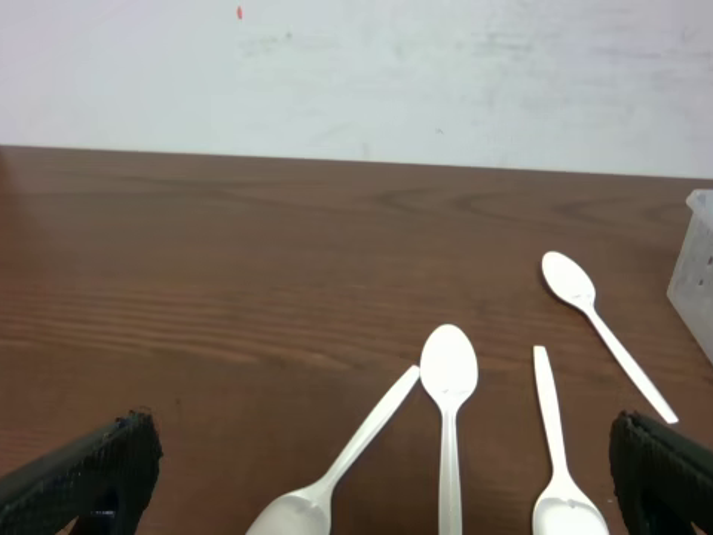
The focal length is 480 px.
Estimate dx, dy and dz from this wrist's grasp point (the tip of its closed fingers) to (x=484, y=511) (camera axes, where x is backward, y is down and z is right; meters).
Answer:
(-0.149, 0.092, 0.063)

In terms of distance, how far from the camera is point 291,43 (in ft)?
1.770

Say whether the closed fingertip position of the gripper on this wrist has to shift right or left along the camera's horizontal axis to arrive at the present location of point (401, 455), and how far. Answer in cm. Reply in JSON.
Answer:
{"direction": "right", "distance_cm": 2.2}

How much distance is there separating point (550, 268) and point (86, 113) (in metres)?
0.586

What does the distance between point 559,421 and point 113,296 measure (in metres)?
0.345

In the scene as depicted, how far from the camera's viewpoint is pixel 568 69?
1.679ft

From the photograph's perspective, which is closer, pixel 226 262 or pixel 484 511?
pixel 484 511

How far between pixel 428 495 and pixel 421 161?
42.8cm

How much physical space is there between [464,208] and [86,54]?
47.8 cm

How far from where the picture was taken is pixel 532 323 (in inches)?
14.28

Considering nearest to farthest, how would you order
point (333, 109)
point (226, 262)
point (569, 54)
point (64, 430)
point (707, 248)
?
point (64, 430), point (707, 248), point (226, 262), point (569, 54), point (333, 109)

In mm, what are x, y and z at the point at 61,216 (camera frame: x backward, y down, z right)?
(-508, -53, -303)

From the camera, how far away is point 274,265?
430mm

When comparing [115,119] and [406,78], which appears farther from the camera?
[115,119]

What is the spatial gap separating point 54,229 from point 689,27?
672 mm

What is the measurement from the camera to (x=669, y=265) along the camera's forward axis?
1.381 ft

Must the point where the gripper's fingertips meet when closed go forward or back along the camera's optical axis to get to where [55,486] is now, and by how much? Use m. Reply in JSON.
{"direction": "back", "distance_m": 0.026}

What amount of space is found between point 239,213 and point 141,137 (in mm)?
228

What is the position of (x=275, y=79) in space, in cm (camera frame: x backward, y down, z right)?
(-56.5, -21.9, -9.3)

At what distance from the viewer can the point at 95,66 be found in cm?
58.7

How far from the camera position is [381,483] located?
0.848 feet

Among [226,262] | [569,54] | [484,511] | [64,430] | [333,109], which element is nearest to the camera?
[484,511]

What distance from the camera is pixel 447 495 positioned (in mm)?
250

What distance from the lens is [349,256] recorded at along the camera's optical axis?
439 mm

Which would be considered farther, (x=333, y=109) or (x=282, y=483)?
(x=333, y=109)

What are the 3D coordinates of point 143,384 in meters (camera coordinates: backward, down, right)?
(-0.321, 0.076, -0.139)

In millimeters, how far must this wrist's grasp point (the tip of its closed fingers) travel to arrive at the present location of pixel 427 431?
204
